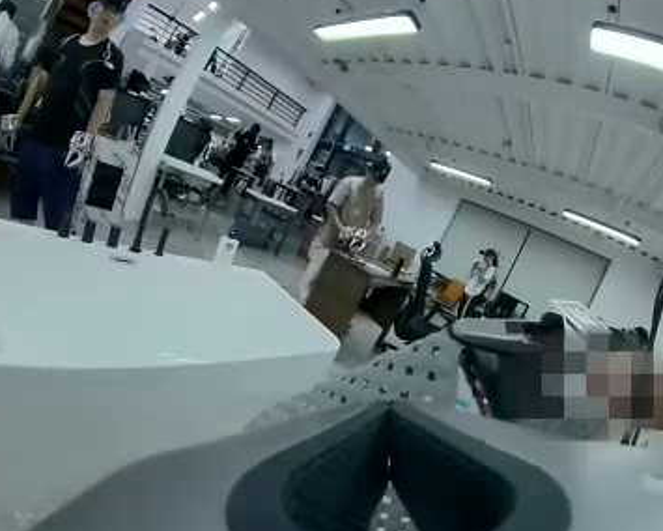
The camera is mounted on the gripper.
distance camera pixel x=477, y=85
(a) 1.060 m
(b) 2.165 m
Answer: b
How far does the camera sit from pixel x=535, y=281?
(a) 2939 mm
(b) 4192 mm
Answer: b
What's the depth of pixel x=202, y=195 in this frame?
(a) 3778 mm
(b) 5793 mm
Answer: a
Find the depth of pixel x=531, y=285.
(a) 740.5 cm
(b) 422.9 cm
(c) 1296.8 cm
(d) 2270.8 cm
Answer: b
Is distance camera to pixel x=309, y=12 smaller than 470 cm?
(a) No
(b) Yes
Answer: b
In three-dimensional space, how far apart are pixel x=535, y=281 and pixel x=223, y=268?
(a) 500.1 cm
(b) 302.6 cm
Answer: a
